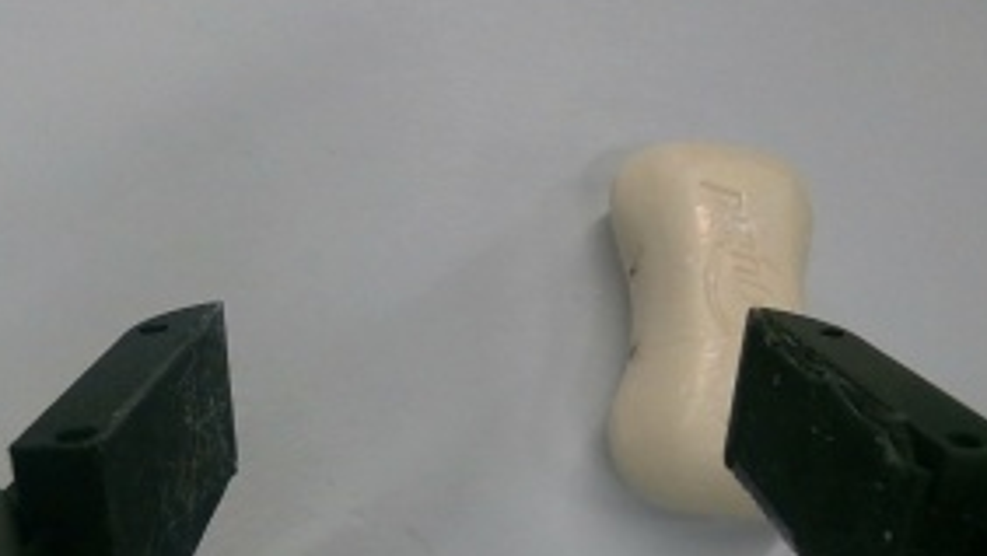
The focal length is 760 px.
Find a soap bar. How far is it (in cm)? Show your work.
Pixel: (708, 204)
Opposite edges: (710, 145), (710, 515)
Span in the image = 515 - 145 = 370 px
True span: about 8.8 cm
Distance = focal length * true span / span in the image = 760 * 8.8 / 370 = 18.1 cm
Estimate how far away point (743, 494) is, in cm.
16.2
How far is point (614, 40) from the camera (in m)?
0.23
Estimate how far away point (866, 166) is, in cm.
22.4
